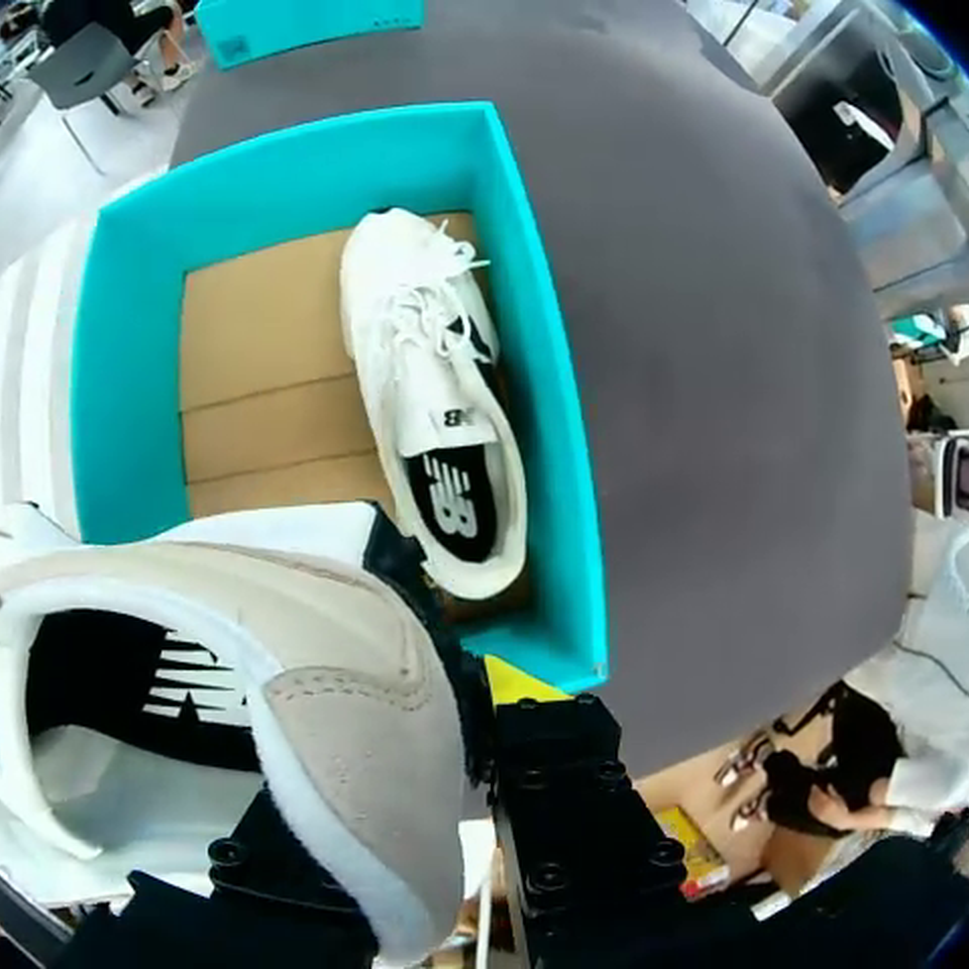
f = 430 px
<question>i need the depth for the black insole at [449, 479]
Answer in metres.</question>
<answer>0.289 metres.</answer>
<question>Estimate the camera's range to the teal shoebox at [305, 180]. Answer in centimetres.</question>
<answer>24.6 centimetres.</answer>
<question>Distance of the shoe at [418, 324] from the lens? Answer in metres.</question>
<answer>0.245 metres.</answer>
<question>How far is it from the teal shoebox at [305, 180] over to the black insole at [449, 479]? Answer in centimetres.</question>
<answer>25.5 centimetres.</answer>
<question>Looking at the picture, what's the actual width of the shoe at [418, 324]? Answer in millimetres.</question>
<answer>73 millimetres.</answer>
